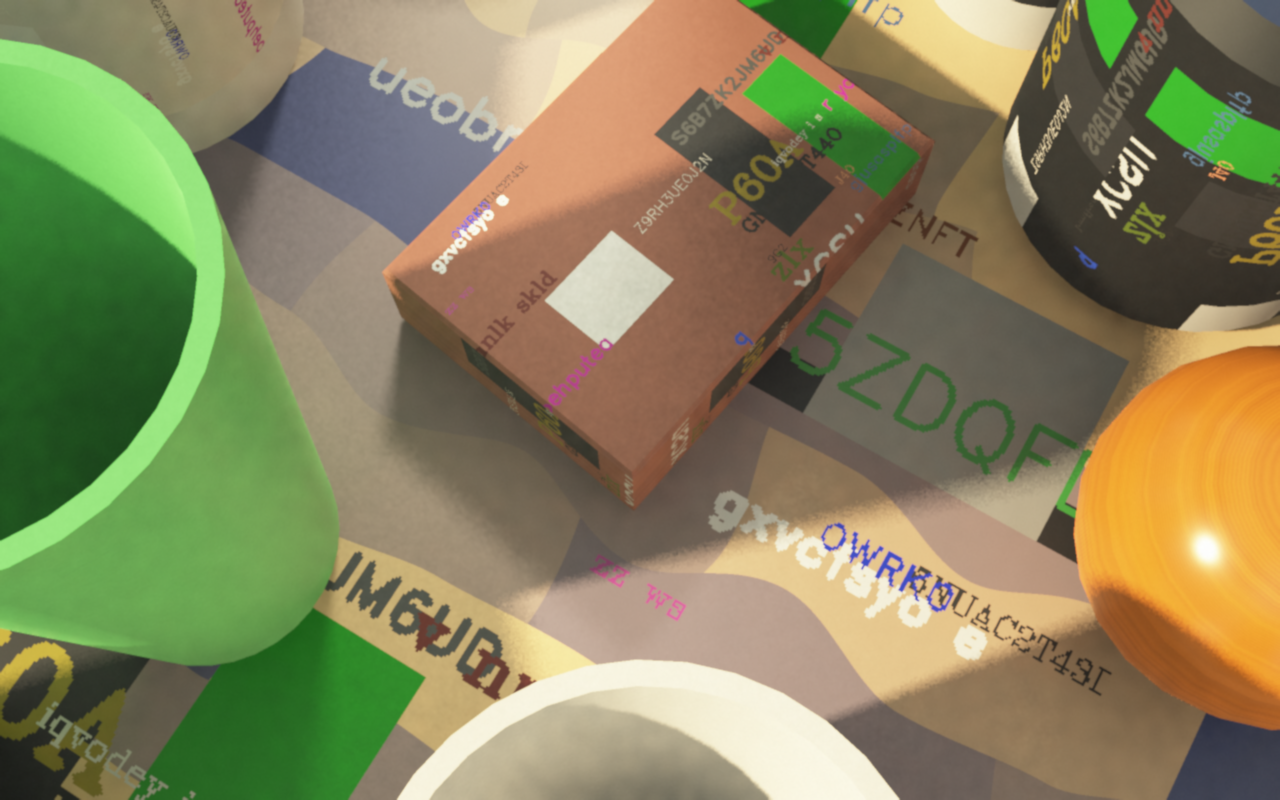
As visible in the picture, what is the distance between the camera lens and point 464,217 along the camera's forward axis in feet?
0.849

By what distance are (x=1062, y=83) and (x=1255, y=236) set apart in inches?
1.57

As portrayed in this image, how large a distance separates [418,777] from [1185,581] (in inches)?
4.62

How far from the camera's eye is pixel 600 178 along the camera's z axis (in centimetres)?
26.1

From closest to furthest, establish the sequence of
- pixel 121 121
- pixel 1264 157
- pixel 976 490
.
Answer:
pixel 121 121, pixel 1264 157, pixel 976 490

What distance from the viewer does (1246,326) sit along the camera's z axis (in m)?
0.269

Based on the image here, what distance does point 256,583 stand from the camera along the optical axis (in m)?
0.217

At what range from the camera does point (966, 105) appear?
291 mm

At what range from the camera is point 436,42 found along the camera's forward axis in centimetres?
29.7

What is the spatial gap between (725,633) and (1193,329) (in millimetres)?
104

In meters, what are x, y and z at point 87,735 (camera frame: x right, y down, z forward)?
(-0.096, 0.059, 0.251)

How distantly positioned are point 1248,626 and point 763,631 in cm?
8.2

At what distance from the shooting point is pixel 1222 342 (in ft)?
0.899

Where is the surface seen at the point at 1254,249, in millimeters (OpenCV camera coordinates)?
(100, -25, 235)

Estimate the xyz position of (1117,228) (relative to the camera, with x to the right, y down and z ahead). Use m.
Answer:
(0.082, -0.029, 0.247)

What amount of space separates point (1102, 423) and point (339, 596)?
14.4 cm

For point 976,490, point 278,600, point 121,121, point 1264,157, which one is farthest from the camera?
point 976,490

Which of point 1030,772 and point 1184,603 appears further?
point 1030,772

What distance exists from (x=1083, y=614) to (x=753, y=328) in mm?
78

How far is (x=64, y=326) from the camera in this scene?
0.733 ft

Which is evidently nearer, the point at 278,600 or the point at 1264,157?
the point at 1264,157

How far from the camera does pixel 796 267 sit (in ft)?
0.837
